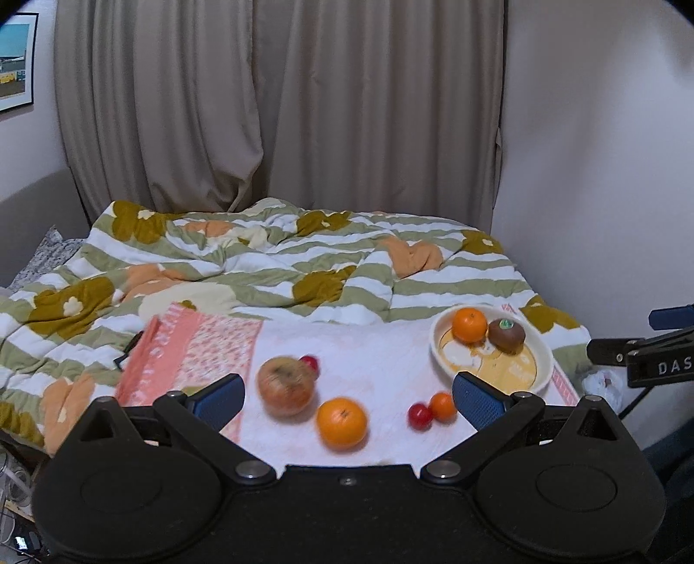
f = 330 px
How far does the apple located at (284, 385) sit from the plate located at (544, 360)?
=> Approximately 38.3 centimeters.
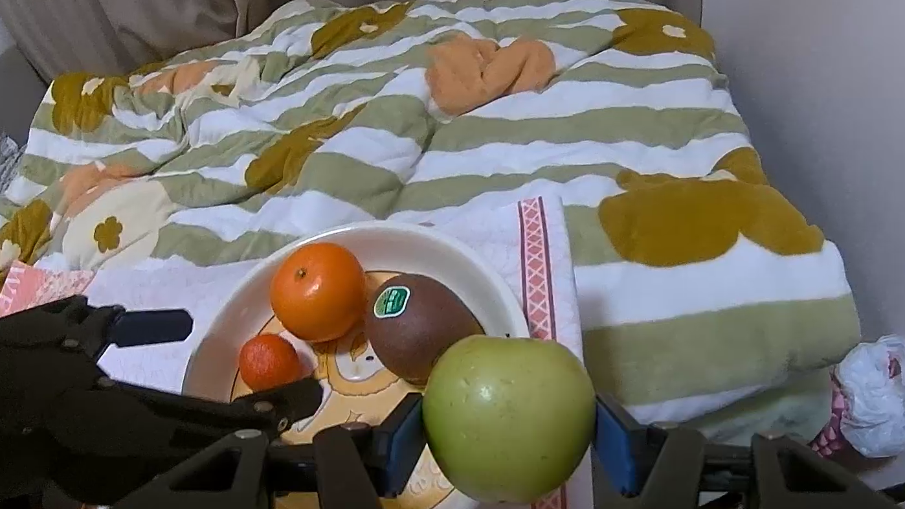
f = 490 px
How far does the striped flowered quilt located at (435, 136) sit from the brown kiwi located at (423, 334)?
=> Approximately 53.6 centimeters.
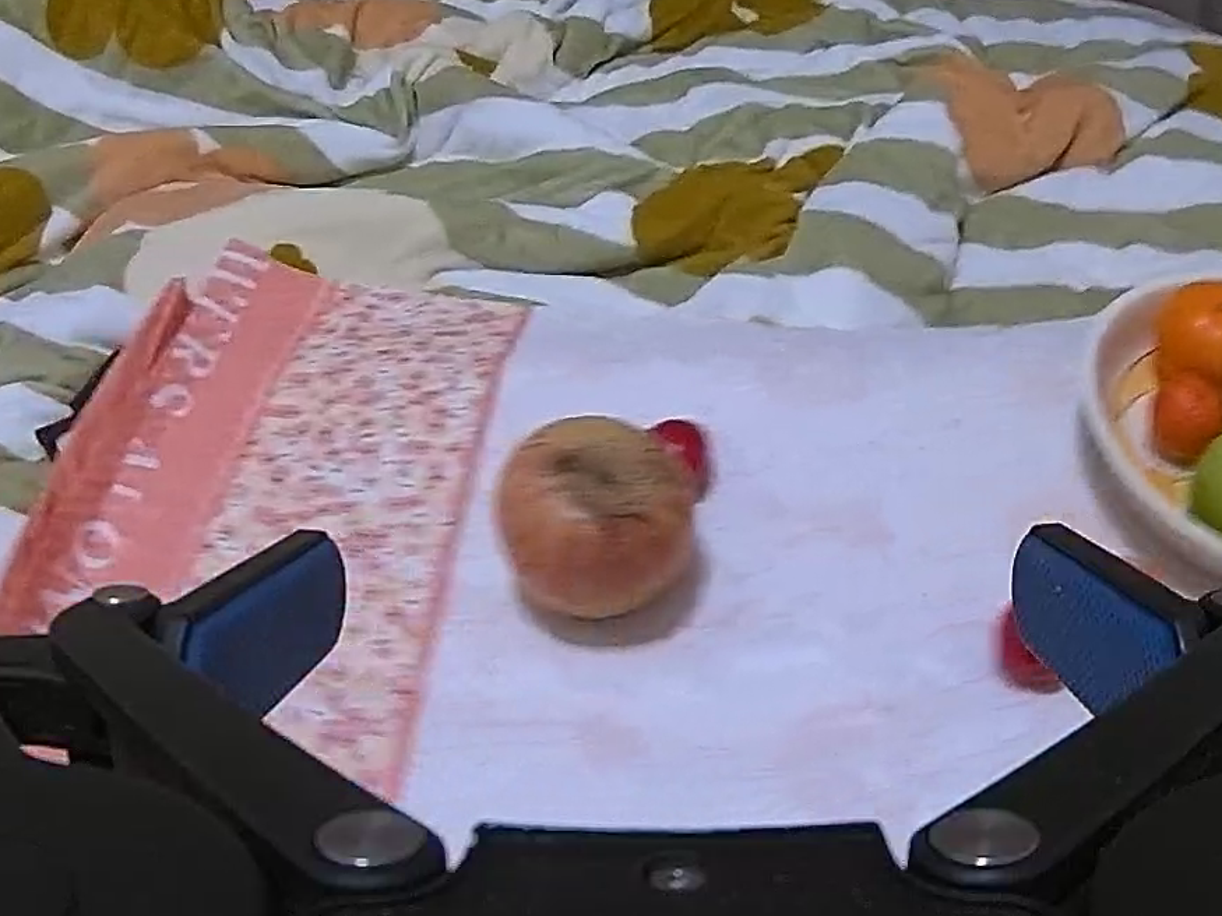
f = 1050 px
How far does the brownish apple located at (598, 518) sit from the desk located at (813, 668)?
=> Approximately 9.5 centimeters.
